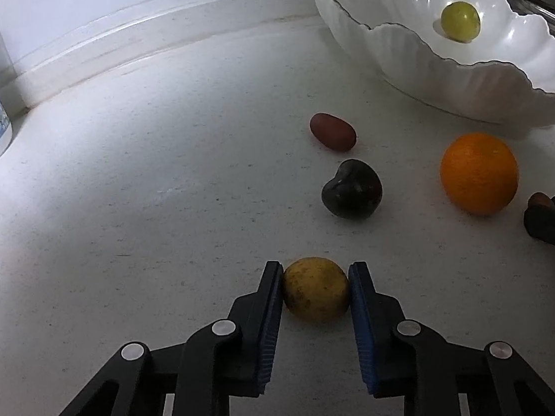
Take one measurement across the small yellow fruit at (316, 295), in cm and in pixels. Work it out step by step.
Physical size ≈ 2.4 cm
Edges: (316, 257), (316, 322)
Apparent size = 322 - 257 = 65 px
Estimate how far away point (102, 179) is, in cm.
16.7
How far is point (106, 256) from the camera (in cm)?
13.2
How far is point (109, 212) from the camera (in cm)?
15.0
